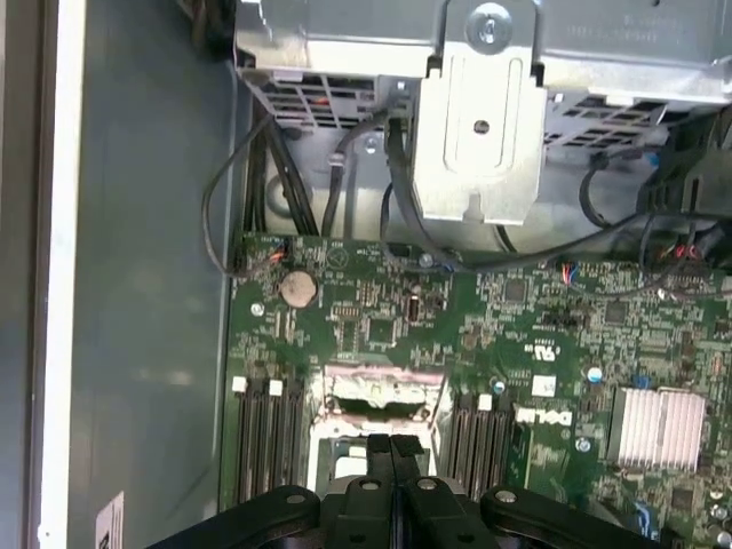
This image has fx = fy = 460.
camera-nearest of pixel <304, 104> and pixel <65, 349> = pixel <65, 349>
pixel <671, 400> camera range (m) = 0.253
measured depth of pixel <630, 373> (m) = 0.262
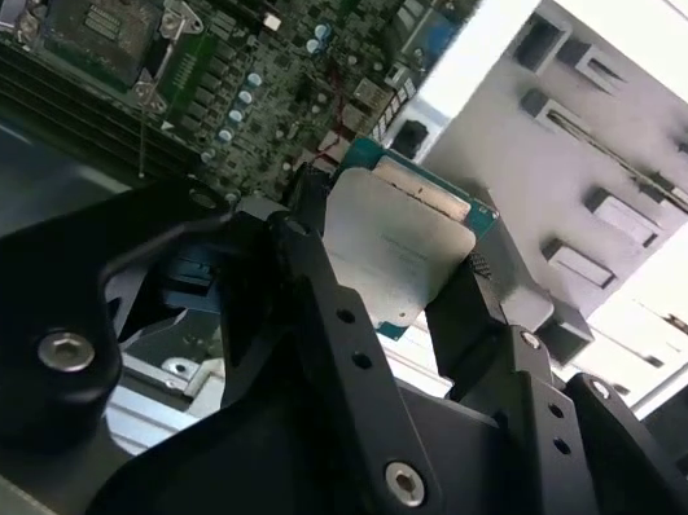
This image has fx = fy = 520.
camera-nearest of pixel <613, 215> and pixel <366, 202> = pixel <366, 202>
pixel <325, 360> camera range (m) = 0.078
measured depth of pixel <302, 181> (m) = 0.141
